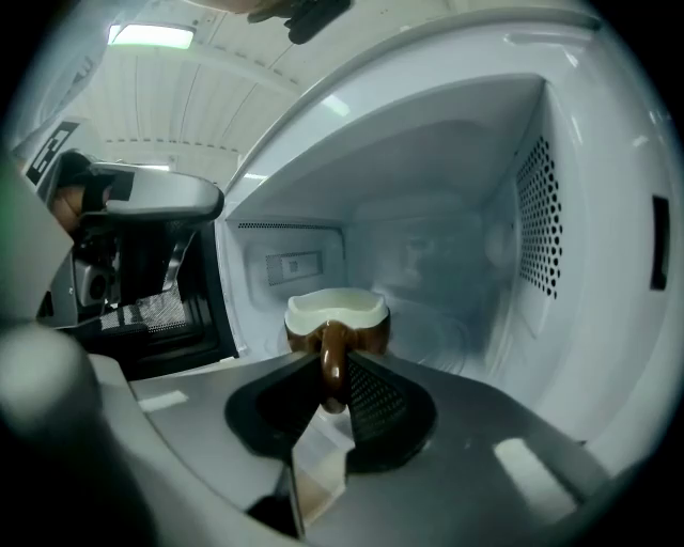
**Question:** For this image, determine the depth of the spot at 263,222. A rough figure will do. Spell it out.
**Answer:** two hundred twenty-nine millimetres

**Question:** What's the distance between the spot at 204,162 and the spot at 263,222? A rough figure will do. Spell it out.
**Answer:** four thousand sixty-eight millimetres

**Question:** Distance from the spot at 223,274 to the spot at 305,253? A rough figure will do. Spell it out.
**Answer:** one hundred fifty-three millimetres

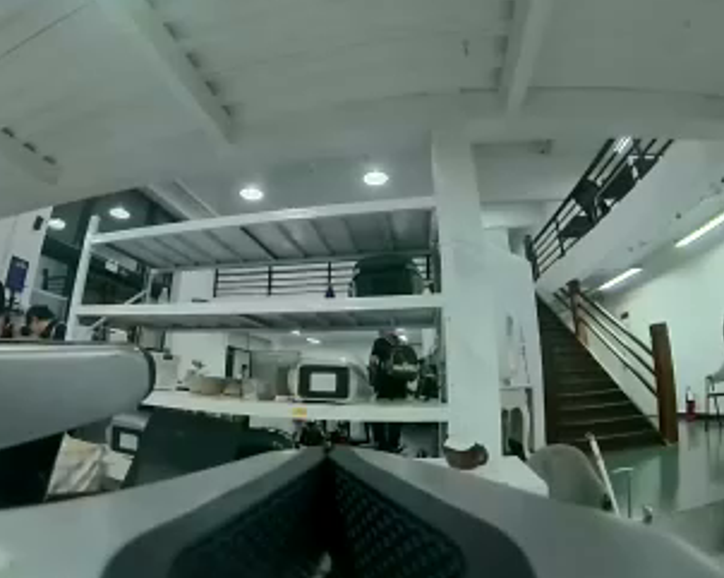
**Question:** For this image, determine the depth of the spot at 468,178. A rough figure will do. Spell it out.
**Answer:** one thousand nine hundred forty-seven millimetres

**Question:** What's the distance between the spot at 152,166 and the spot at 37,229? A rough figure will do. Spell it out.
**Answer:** three thousand three hundred thirty-two millimetres

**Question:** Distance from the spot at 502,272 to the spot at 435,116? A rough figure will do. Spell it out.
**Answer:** two thousand two hundred seventy-seven millimetres

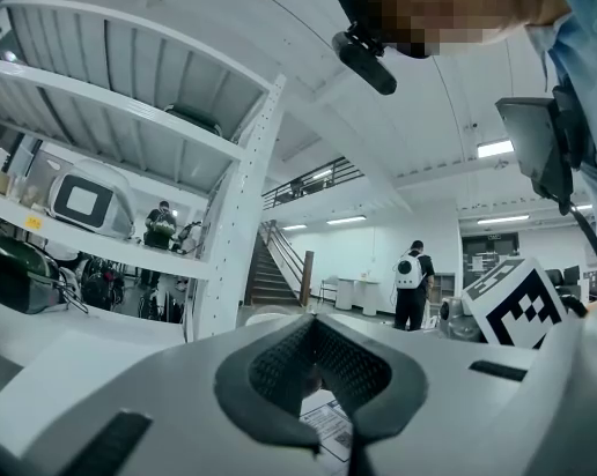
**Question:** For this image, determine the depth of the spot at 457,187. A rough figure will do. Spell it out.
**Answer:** two thousand four hundred twenty-five millimetres

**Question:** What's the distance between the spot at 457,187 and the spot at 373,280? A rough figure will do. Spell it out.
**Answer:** two thousand five hundred ninety millimetres

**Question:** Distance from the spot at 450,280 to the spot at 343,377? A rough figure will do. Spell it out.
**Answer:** three thousand seven hundred seventy-nine millimetres

